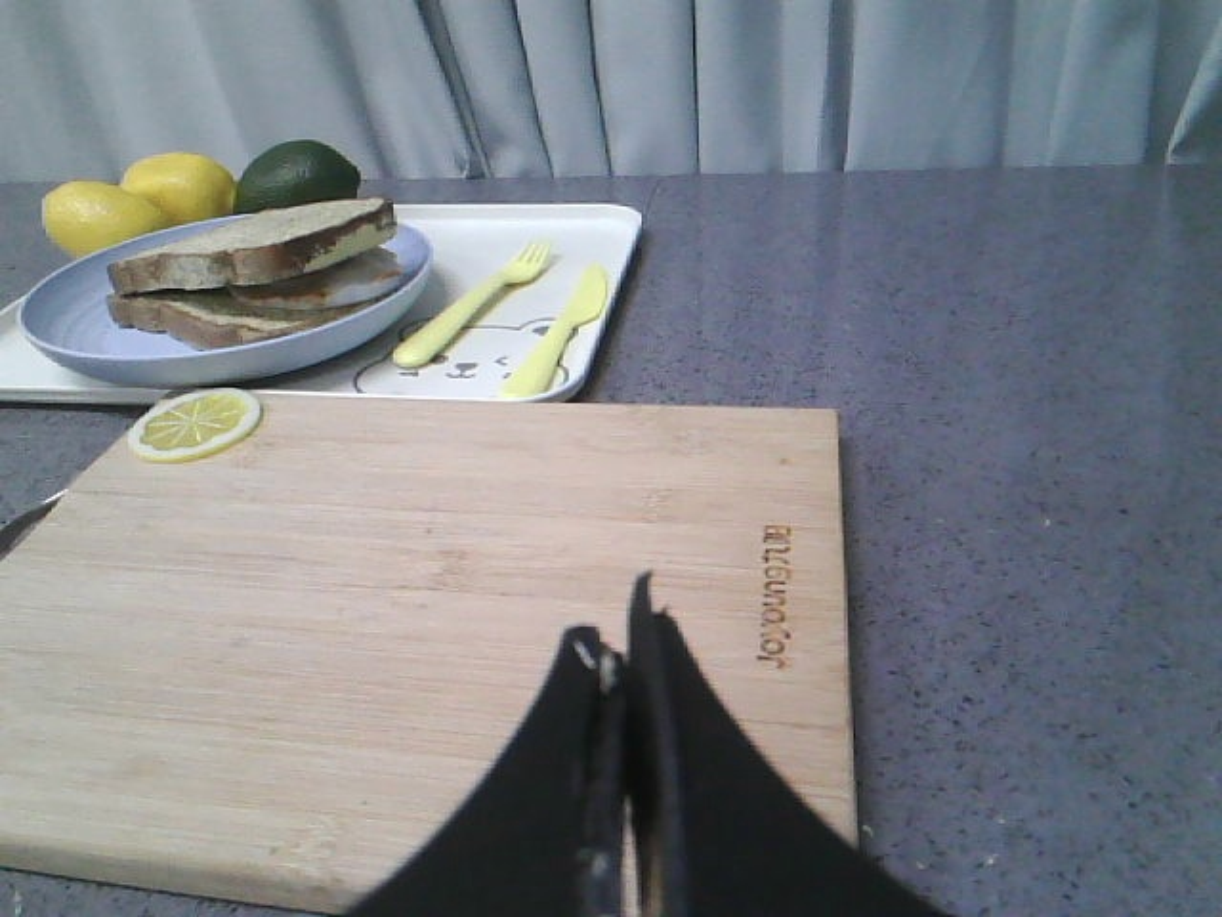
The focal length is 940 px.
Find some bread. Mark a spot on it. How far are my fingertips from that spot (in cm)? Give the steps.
Where the fingertips would meet: at (629, 694), depth ≈ 11.7 cm
Bread: at (270, 247), depth ≈ 46.8 cm
Forward = object depth − fingertip depth = 46.8 − 11.7 = 35.1 cm
Right of the fingertips ≈ -16.9 cm
Down from the fingertips ≈ -12.5 cm
Total distance = √(forward² + right² + down²) = √(35.1² + (-16.9)² + (-12.5)²) = 40.9 cm
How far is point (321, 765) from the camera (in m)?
0.278
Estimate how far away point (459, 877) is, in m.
0.066
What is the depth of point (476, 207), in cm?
67.1
